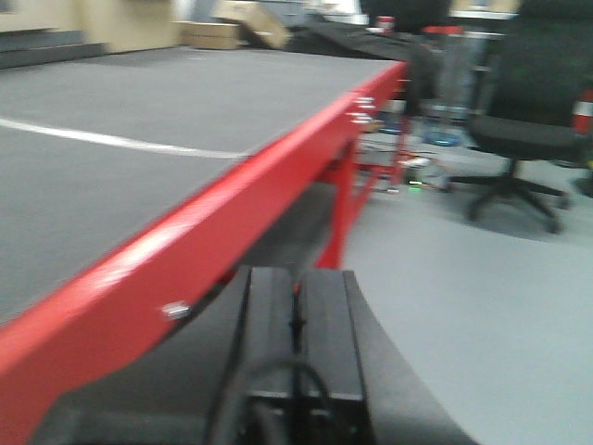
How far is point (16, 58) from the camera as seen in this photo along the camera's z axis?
1084mm

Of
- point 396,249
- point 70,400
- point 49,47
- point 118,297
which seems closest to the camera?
point 70,400

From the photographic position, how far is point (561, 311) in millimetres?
1735

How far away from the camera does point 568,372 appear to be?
144.5 centimetres

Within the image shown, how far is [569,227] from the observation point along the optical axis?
2380 mm

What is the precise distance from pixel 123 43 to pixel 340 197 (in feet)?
2.70

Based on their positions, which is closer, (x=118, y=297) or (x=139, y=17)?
(x=118, y=297)

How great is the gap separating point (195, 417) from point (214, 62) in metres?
1.55

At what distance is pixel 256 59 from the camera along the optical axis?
1.60 meters

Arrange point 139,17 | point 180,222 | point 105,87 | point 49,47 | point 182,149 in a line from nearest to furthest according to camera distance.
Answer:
point 180,222 < point 182,149 < point 105,87 < point 49,47 < point 139,17

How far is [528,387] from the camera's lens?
138.1 centimetres

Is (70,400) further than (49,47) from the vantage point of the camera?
No

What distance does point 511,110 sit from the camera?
255.3 centimetres

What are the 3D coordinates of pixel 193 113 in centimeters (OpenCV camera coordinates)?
(-16.8, -16.0, 85.5)

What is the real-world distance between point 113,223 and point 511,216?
249.3 cm

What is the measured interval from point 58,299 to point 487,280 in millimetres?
1891

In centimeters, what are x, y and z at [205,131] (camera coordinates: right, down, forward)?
(-12.7, -11.1, 74.4)

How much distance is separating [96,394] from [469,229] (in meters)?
2.47

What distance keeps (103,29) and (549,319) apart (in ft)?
5.86

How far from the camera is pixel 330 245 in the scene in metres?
1.40

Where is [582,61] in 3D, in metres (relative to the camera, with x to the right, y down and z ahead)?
(1.514, -0.702, 2.353)

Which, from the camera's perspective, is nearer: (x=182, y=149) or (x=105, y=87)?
(x=182, y=149)

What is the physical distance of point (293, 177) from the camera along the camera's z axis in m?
0.72
